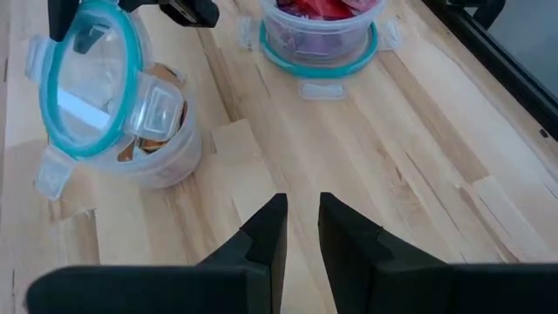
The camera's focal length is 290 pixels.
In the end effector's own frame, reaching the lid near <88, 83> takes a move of 5.4 inches to the left, 1.4 inches up and 3.7 inches forward.
